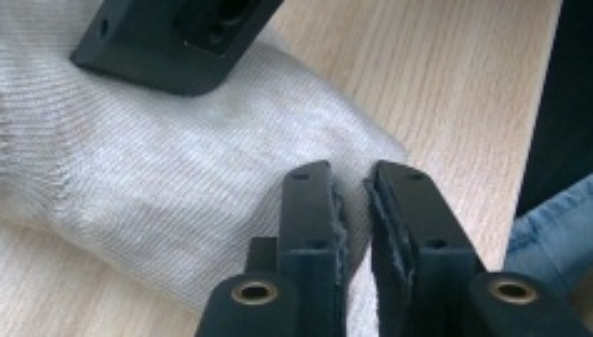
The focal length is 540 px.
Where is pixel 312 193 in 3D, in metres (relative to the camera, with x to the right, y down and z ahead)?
(0.003, 0.004, 0.085)

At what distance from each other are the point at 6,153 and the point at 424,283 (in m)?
0.063

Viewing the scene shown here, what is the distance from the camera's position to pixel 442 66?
0.468 ft

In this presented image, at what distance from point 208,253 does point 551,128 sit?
0.202 meters

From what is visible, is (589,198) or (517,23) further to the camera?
(589,198)

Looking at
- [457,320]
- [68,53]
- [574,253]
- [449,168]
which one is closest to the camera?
[457,320]

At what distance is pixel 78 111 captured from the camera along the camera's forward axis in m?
0.088

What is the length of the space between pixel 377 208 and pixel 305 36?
0.062 metres

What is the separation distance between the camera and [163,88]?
3.62 inches

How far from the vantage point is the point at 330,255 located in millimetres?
68

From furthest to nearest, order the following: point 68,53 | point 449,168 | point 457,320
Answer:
point 449,168 > point 68,53 > point 457,320

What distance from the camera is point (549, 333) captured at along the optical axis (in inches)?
2.19

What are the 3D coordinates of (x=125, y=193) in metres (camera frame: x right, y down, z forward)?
(-0.028, 0.004, 0.091)

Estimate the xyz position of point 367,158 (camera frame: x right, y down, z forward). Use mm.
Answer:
(13, -2, 98)

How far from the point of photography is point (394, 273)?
0.255 feet

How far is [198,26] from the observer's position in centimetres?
9.0

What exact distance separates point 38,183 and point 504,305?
71 mm

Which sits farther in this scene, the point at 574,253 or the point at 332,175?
the point at 574,253

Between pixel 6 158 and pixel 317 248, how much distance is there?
0.161 ft

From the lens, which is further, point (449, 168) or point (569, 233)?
point (569, 233)

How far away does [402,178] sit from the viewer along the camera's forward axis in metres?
0.090

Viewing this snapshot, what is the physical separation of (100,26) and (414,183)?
5.6 cm

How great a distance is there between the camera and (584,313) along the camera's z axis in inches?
7.91
